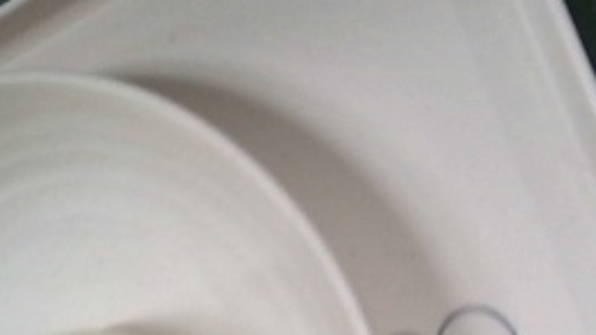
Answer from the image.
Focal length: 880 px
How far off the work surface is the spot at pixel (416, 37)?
0.0 cm.

